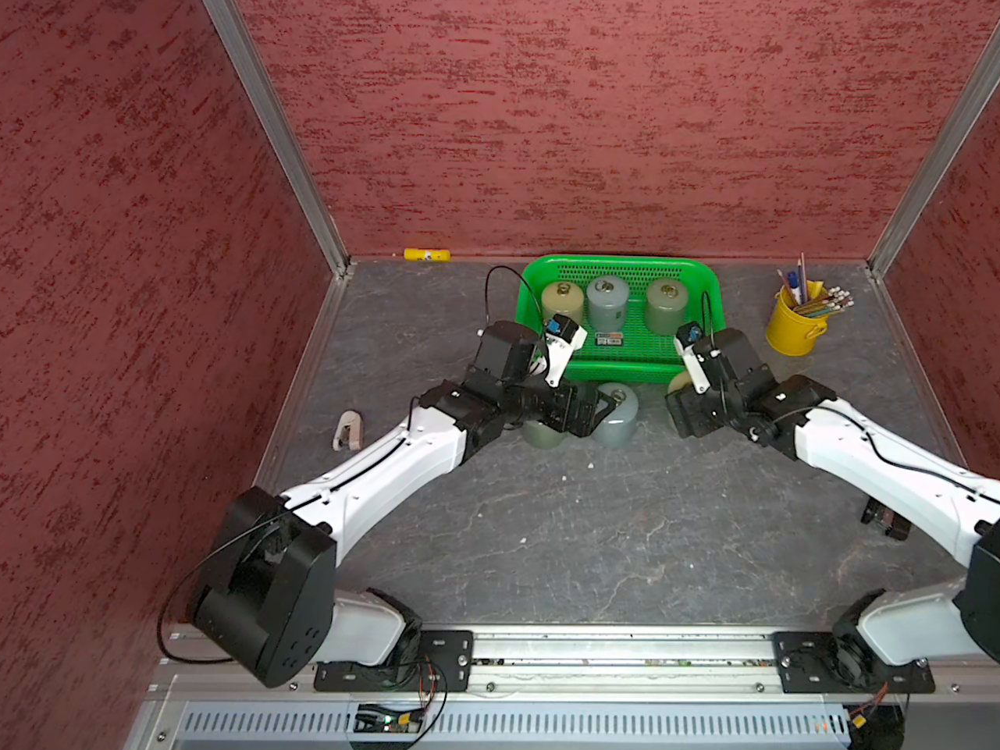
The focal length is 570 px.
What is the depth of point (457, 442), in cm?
58.0
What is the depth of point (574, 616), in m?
0.792
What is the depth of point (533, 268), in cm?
108.9
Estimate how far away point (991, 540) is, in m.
0.427
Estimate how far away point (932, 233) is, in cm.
109.9
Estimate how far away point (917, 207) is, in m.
1.129
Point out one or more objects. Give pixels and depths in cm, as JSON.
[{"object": "small beige clip object", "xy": [349, 424], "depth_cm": 96.0}, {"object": "yellow glue stick", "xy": [431, 254], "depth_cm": 124.3}]
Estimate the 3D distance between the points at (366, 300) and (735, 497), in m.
0.809
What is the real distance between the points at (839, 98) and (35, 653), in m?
1.298
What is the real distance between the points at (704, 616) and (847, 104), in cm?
86.2
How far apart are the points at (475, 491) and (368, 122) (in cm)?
67.2
